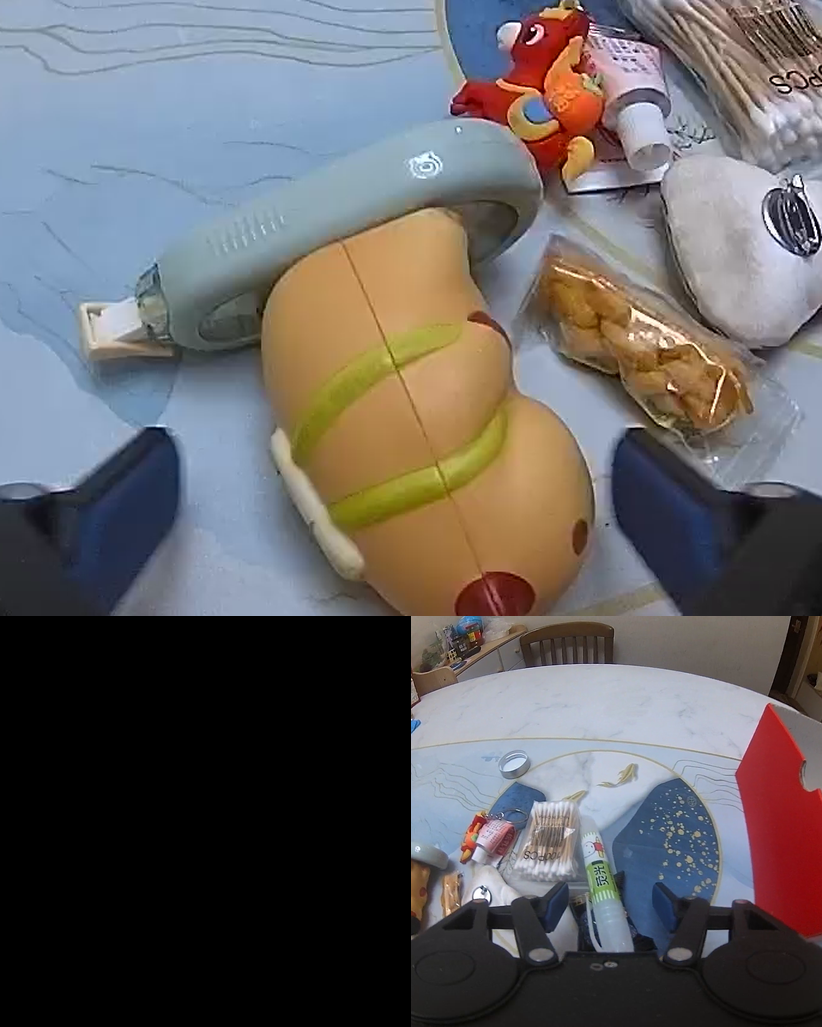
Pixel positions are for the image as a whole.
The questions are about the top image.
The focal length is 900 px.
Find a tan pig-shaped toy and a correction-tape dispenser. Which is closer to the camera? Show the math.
Tan pig-shaped toy: at (424, 427), depth ≈ 14.1 cm
Correction-tape dispenser: at (286, 247), depth ≈ 16.5 cm
Compare the depths: 14.1 < 16.5
Closer: tan pig-shaped toy
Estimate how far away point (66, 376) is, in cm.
18.9
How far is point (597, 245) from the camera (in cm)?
22.4
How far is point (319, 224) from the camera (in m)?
0.17
